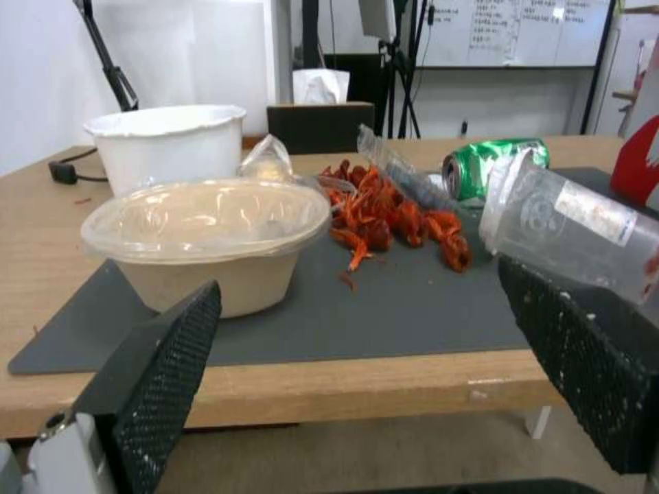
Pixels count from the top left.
(1) Compare pixel (141, 349) with pixel (423, 379): which one is closer to the camera?
Solution: pixel (141, 349)
(2) Compare pixel (59, 374) with pixel (64, 145): which one is closer to the camera?
Solution: pixel (59, 374)
(3) Compare pixel (366, 355) with pixel (620, 27): which one is closer to the camera?
Solution: pixel (366, 355)
(4) From this vantage point, how far off is pixel (368, 44), in cm? Digits only.
Solution: 253.7
(5) How far is pixel (64, 145) to pixel (423, 379), in cm? Digits only.
Solution: 93.6
